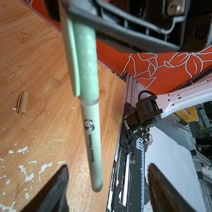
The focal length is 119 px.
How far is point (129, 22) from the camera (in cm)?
6.4
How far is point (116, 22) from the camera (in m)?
0.061
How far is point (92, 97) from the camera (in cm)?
7.1
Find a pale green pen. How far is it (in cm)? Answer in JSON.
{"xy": [91, 137], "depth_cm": 7.9}
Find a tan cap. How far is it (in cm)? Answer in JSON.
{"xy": [22, 104], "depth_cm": 29.4}
